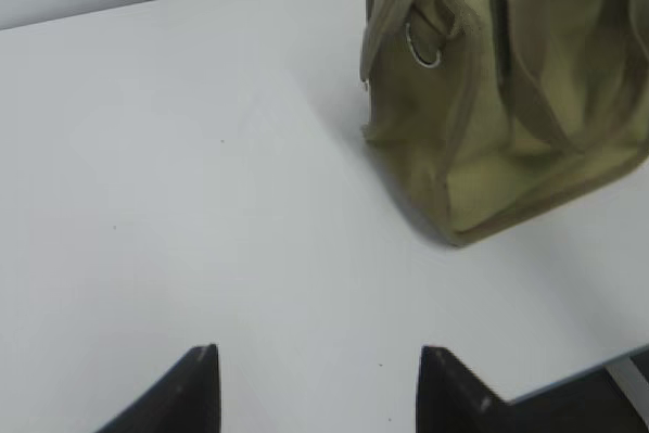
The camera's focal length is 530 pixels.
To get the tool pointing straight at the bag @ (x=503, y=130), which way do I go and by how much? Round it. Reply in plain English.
Translate 0.13m right and 0.01m up.
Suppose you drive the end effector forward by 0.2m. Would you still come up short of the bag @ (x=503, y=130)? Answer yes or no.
yes
